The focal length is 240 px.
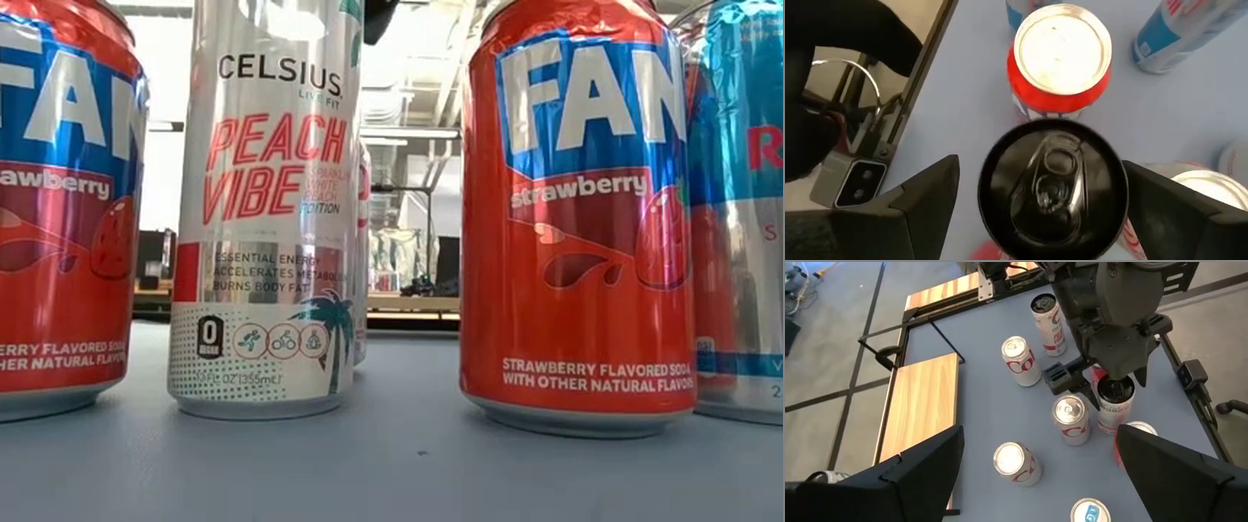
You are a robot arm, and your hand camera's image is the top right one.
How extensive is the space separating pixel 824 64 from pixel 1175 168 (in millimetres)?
1540

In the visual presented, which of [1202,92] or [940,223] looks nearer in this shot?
[940,223]

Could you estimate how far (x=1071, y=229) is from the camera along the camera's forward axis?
3.33 inches

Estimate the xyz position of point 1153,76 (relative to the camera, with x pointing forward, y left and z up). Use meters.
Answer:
(0.248, -0.146, 0.058)

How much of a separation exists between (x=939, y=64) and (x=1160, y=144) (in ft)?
0.81

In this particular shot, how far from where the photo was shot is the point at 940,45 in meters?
0.27

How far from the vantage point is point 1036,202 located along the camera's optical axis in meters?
0.09

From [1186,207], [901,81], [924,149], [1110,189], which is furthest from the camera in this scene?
[901,81]

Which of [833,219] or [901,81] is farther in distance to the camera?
[901,81]

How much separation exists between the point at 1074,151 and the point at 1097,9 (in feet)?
0.80

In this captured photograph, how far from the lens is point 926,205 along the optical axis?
0.241 feet

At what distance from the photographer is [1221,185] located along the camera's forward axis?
0.356 feet

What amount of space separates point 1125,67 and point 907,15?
1.30m

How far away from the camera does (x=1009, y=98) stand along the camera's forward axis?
251 millimetres

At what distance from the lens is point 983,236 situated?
0.22m

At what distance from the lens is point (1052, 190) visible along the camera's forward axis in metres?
0.09

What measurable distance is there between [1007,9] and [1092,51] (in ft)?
0.44

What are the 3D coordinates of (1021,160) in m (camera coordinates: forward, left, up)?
(0.091, -0.002, -0.012)

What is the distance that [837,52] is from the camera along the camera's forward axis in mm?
1187

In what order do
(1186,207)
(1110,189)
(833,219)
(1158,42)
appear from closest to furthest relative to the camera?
(833,219)
(1186,207)
(1110,189)
(1158,42)

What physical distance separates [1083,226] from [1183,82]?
237 mm

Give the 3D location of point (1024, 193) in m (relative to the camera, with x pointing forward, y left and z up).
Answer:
(0.088, -0.003, -0.024)

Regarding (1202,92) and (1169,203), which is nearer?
(1169,203)
